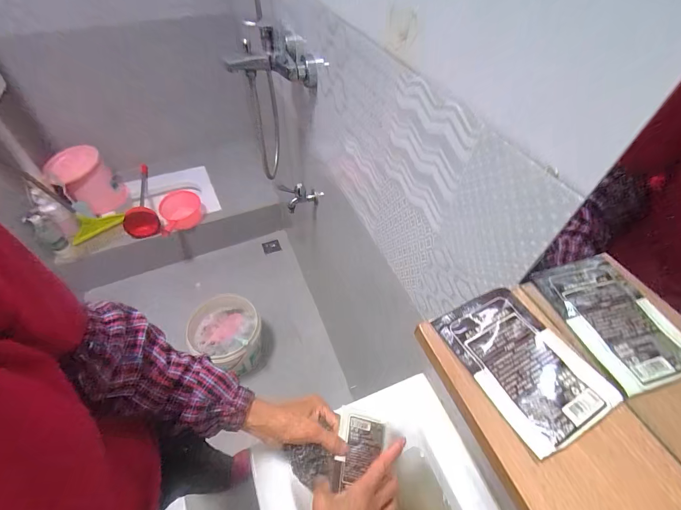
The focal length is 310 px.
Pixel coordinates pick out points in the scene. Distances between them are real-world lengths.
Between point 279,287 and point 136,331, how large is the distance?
1377 mm

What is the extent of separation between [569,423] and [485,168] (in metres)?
0.214

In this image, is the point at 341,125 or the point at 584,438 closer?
the point at 584,438

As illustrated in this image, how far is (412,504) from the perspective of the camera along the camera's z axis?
1.548 feet

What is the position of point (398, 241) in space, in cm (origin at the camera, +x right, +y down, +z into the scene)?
(9.5, -2.1, 50.8)

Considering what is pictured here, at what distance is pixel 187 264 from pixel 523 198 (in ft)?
5.944

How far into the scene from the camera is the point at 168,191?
160.0 cm

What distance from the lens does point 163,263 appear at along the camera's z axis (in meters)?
1.631

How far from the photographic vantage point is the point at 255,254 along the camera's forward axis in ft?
5.729

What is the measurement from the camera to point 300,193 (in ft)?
2.907

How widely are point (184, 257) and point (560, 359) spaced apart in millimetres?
1733

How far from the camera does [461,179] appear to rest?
329 millimetres

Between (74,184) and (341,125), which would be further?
(74,184)

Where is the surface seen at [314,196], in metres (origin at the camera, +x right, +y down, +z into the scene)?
(-0.077, -0.172, 0.908)

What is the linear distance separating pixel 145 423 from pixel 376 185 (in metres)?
0.453

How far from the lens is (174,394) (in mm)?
368

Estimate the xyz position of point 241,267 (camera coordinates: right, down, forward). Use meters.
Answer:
(-0.558, 0.071, 1.752)

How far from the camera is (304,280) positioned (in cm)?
172.0

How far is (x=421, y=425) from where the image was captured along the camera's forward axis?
1.667ft

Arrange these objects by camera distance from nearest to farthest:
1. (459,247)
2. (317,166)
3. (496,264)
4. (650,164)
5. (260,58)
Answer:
(496,264), (459,247), (650,164), (260,58), (317,166)

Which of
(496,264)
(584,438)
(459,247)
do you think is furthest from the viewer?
(459,247)

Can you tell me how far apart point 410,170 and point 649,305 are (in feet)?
0.912

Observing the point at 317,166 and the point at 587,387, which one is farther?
the point at 317,166
